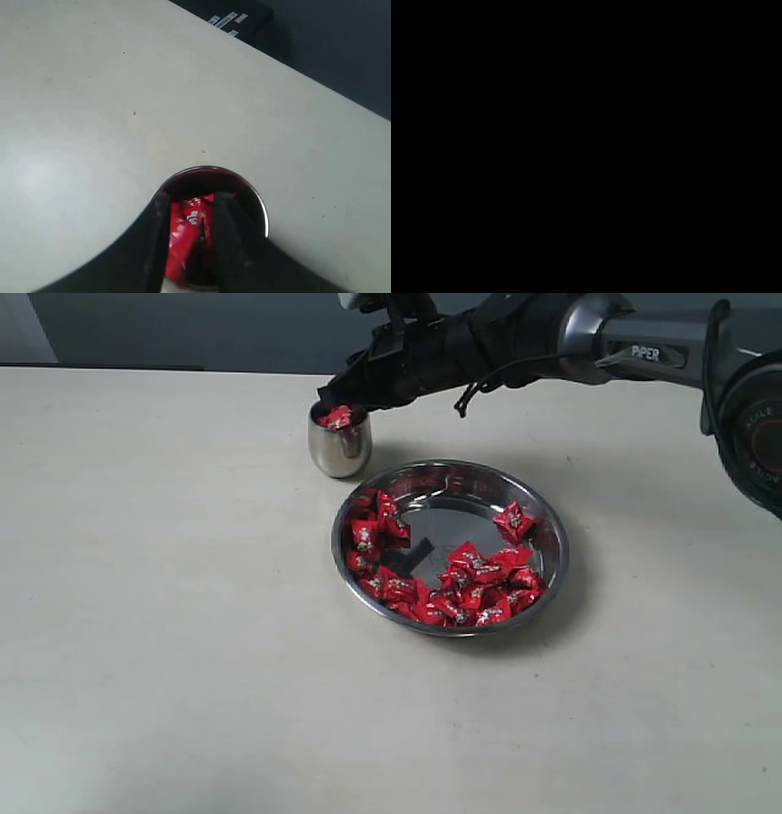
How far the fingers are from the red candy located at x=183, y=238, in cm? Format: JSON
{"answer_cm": 3.3}
